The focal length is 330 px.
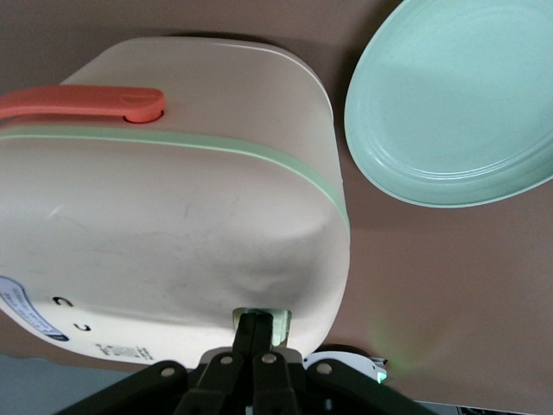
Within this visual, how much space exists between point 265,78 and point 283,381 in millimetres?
149

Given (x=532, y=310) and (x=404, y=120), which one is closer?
(x=404, y=120)

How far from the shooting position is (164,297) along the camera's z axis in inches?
5.63

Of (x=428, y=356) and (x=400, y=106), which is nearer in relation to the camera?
(x=400, y=106)

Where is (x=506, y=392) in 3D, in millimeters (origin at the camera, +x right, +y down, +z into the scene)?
(464, 379, 677)

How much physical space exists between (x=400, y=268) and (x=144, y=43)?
361mm

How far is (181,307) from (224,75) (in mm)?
119

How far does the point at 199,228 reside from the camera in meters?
0.120

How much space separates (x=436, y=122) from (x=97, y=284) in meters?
0.263

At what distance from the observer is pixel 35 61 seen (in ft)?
0.865

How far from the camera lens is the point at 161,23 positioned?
23.7 cm

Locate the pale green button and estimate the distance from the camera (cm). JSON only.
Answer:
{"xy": [281, 327], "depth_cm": 15.2}

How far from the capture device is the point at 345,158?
1.009 ft

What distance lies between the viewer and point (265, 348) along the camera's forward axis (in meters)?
0.118

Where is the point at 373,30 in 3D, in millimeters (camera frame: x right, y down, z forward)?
(65, -124, 230)

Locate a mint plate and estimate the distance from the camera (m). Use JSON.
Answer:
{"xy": [454, 104], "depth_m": 0.258}

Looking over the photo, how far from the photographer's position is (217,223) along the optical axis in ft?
0.392

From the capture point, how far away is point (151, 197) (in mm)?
118

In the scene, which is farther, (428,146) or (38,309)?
(428,146)
